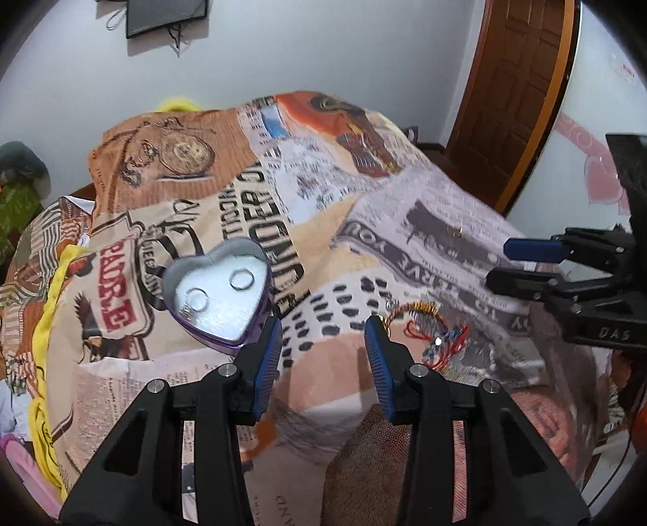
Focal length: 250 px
foreground pick, the spot at (217, 232) vs the spot at (237, 305):
The spot at (237, 305)
the spot at (169, 191) depth estimate:
38 cm
the spot at (233, 61) depth value:
89 cm
depth of the spot at (365, 102):
140 cm
lens-to-spot at (306, 363) distance:
15 cm
Euclidean distance the spot at (423, 103) to the spot at (306, 363):
208 cm
